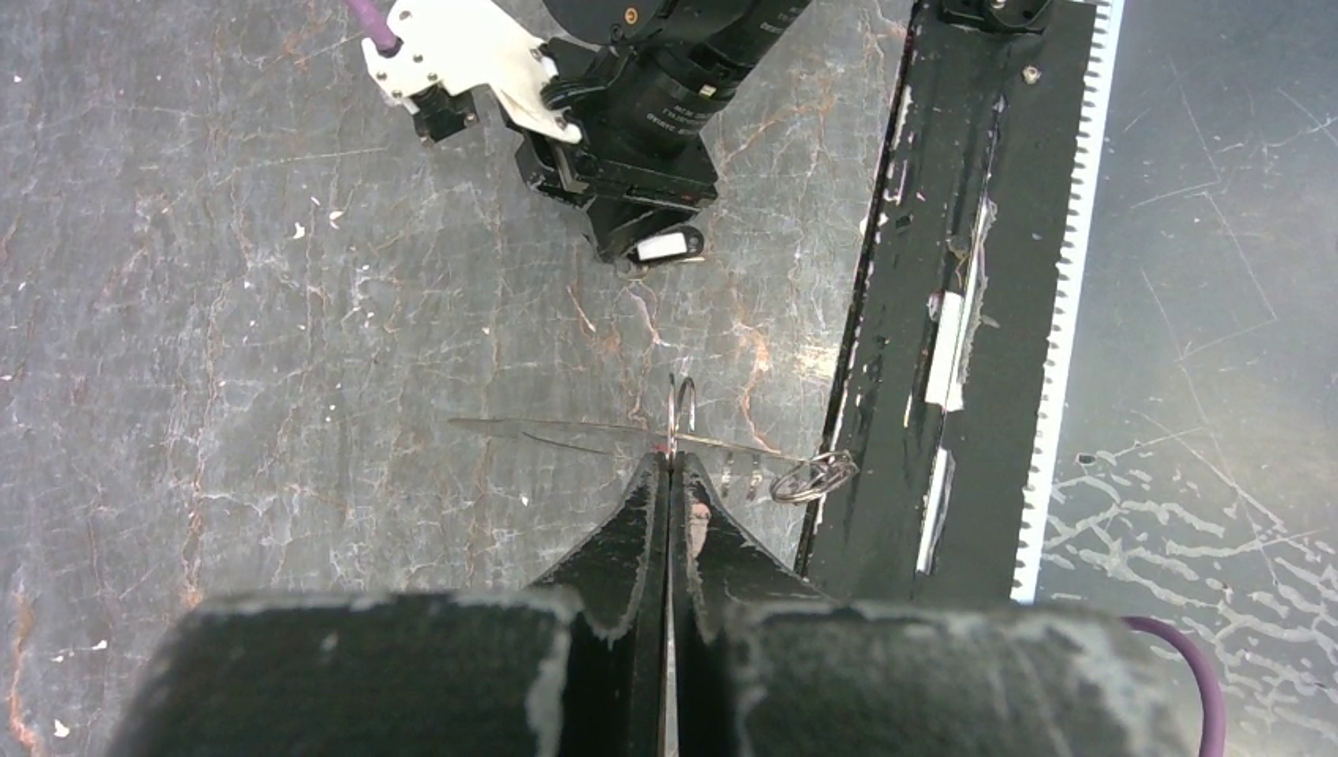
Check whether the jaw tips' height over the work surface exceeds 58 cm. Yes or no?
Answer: No
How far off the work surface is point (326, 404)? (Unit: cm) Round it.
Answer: 0
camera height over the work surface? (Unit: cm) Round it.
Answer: 40
